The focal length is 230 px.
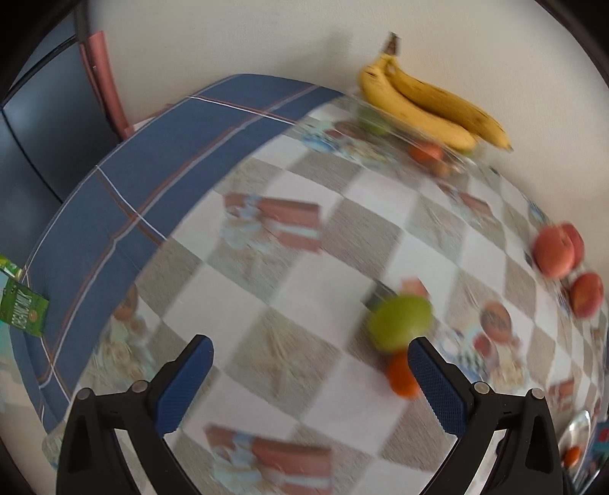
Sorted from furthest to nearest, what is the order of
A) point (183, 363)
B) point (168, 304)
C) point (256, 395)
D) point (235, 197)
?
point (235, 197)
point (168, 304)
point (256, 395)
point (183, 363)

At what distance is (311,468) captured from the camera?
0.393 ft

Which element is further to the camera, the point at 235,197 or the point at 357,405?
the point at 235,197

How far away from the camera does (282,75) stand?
347 mm

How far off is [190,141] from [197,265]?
19.4 cm

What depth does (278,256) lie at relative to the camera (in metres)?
0.18

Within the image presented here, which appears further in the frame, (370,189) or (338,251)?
(370,189)

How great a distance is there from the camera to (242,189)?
211 millimetres

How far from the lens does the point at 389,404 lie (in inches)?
5.64

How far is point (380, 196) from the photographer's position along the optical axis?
217mm

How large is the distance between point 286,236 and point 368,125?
0.650 feet

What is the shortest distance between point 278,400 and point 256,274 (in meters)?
0.10

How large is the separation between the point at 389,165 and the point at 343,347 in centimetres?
20.9

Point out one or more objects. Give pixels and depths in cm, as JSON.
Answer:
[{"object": "green fruit", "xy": [400, 323], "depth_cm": 13.5}, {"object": "orange", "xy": [400, 377], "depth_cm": 12.8}]

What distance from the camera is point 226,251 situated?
0.18m

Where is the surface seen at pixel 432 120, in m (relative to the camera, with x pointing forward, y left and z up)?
(0.198, -0.139, 0.167)

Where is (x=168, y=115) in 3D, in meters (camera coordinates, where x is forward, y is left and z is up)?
(0.285, 0.240, 0.262)

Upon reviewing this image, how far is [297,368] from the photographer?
15.2 cm
